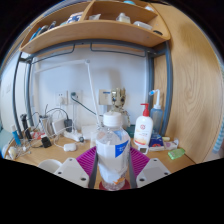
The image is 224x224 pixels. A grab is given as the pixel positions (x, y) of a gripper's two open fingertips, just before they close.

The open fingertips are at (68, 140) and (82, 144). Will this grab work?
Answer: No

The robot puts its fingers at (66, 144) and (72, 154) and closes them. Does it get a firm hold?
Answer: Yes

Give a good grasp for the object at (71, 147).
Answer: [[62, 148], [79, 149]]

